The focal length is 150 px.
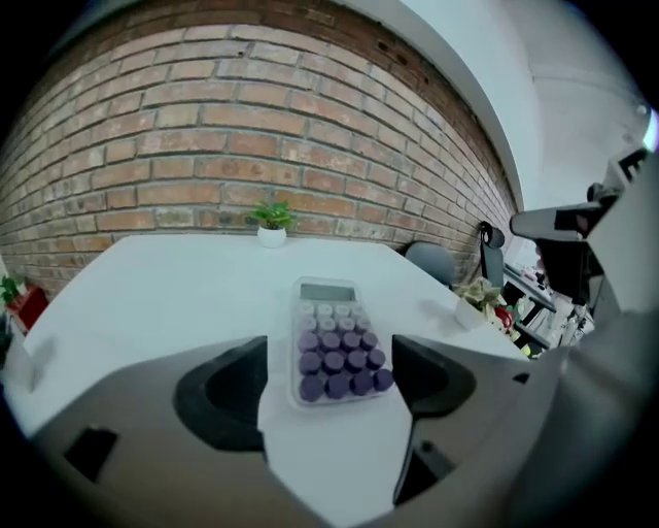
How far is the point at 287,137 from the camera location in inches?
11.36

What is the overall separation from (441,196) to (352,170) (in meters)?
0.442

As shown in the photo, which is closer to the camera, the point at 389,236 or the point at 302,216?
the point at 302,216

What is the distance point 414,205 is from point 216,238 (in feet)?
2.063

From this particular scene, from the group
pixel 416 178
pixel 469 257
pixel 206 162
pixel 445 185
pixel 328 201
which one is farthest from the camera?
pixel 469 257

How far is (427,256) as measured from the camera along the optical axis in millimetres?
598

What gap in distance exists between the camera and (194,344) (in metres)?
0.119

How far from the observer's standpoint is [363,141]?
1.142 feet

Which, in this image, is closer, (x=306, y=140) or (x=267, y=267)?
(x=267, y=267)

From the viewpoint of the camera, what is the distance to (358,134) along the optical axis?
33.3 centimetres

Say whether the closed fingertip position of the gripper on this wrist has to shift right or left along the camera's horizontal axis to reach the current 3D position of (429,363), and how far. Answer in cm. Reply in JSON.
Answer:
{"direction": "right", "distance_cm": 2.9}

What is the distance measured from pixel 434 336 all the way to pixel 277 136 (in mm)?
485

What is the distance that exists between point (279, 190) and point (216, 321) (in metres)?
0.310

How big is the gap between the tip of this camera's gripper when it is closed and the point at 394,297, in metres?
0.192

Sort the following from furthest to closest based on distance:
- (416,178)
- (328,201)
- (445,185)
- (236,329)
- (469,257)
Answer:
(469,257), (445,185), (416,178), (328,201), (236,329)

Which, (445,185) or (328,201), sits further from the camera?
(445,185)

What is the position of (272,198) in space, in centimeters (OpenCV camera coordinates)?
(-13.7, -15.6, 34.6)

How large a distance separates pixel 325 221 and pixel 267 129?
0.269 metres

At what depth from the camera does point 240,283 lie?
0.701 ft

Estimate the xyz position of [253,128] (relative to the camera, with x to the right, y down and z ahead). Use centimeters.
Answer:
(-16.3, -29.1, 25.3)

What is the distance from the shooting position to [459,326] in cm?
21.9

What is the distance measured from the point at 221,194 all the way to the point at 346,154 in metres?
0.320

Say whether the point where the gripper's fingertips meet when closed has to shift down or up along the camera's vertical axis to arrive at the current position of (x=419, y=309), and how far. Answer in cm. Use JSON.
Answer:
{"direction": "down", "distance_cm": 2.9}

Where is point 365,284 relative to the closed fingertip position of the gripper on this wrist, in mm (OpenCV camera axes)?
(58, -14, 175)

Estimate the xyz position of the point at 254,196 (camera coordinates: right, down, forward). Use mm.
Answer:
(-175, -157, 328)

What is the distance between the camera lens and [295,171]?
1.095 feet

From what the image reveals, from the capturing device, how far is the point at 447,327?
0.215 m
